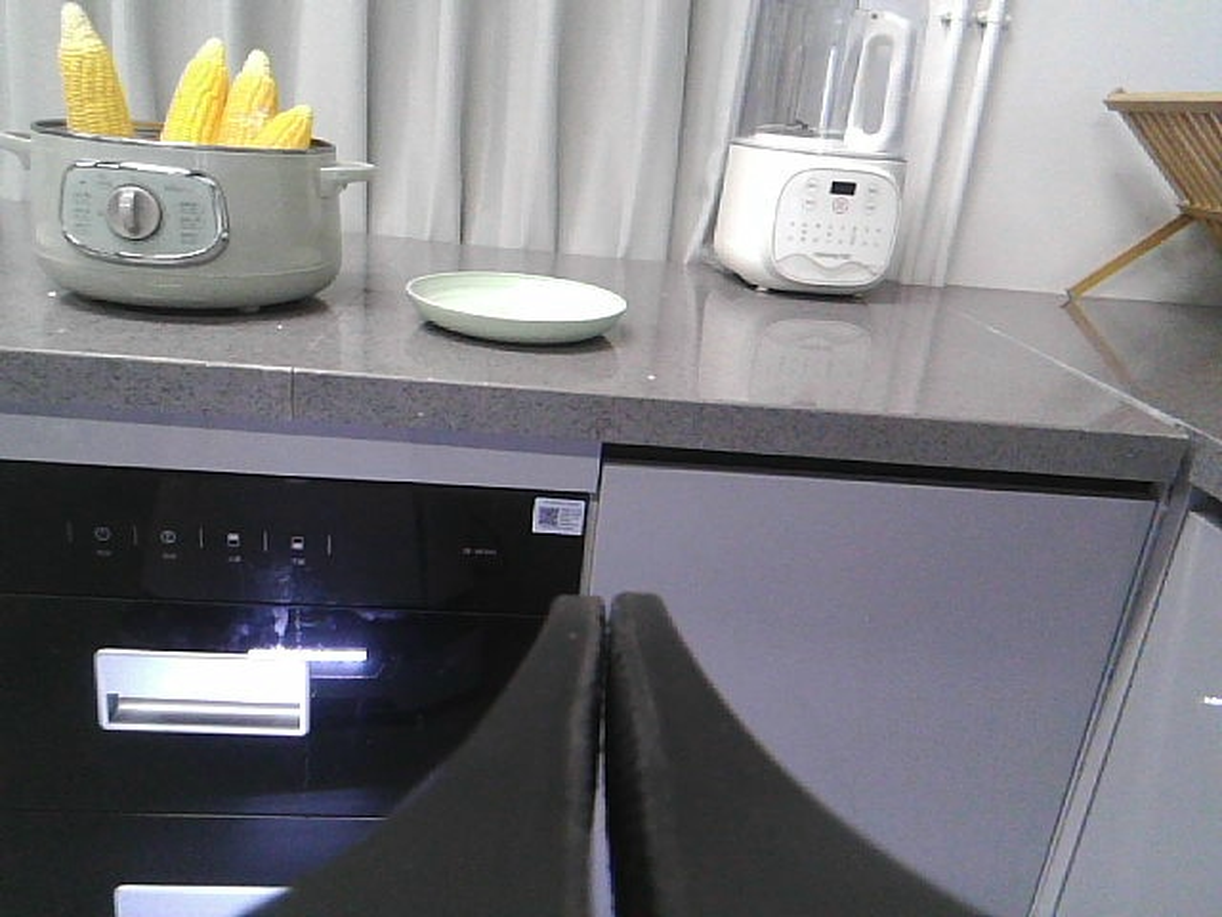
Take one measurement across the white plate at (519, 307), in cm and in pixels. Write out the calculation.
Physical span ~ 18.3 cm
Opposite edges: (412, 299), (619, 316)
Apparent span = sqrt((619 - 412)**2 + (316 - 299)**2) = 208 px
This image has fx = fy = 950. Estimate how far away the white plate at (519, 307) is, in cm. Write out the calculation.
Distance from the camera = focal length * physical span / apparent span = 950 * 18.3 / 208 = 83.6 cm
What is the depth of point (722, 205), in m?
1.221
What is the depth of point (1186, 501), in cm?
75.4
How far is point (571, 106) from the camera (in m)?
1.240
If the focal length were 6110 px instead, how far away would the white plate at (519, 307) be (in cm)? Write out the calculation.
Distance from the camera = focal length * physical span / apparent span = 6110 * 18.3 / 208 = 537.6 cm
